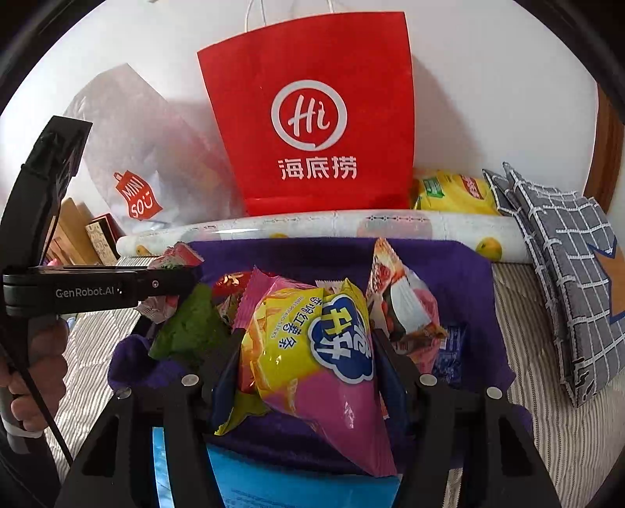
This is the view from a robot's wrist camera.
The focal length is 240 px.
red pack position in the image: [231, 281]
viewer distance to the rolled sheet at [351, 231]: 250 mm
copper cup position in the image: No copper cup in view
